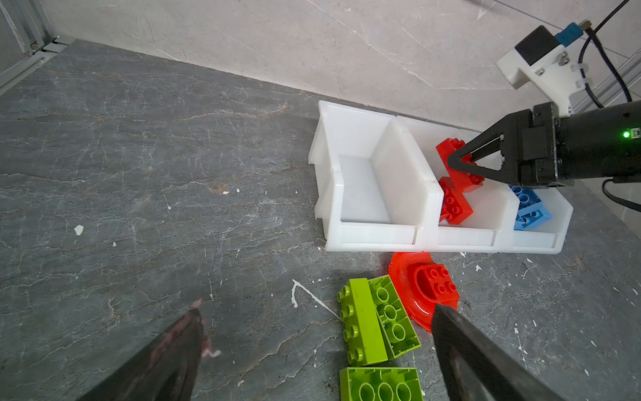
Depth order question: does the surface at <335, 63> come after the surface at <170, 132> going away from the camera? Write 1 for yes and 0 for no.
=> 1
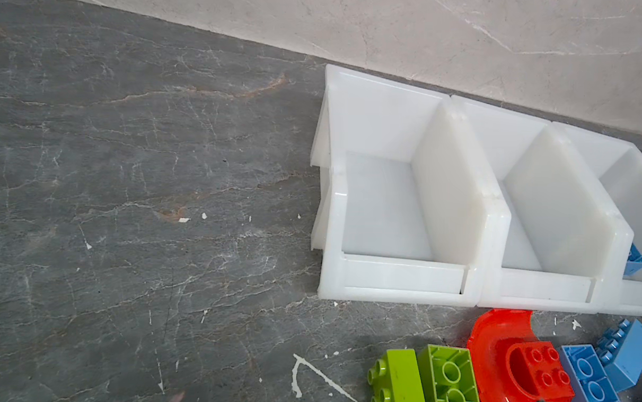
Depth order question: does the surface at <552, 63> come after the surface at <73, 342> going away from the camera? Write 1 for yes and 0 for no.
=> 1
